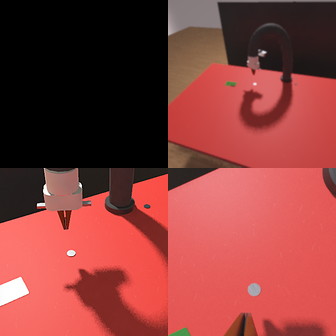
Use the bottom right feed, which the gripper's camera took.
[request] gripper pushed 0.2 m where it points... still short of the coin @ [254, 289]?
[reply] no
